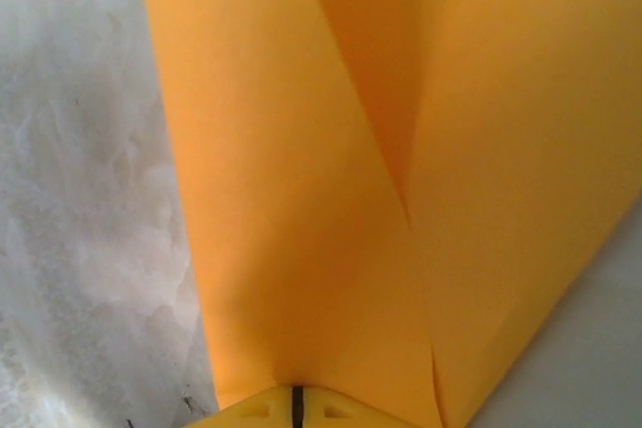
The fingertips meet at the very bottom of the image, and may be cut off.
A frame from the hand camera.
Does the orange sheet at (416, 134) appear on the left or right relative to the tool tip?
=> right
